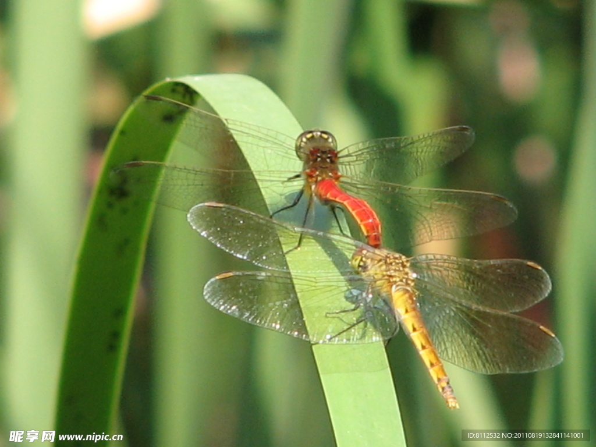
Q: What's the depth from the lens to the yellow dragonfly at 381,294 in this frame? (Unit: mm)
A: 141 mm
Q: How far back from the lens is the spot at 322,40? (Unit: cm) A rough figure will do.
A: 15 cm
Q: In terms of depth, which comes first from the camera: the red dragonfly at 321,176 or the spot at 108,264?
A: The spot at 108,264
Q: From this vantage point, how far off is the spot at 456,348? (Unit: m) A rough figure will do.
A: 0.14 m
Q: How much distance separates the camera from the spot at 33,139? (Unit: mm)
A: 143 mm
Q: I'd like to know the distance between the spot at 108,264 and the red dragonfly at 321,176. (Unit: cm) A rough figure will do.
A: 4 cm
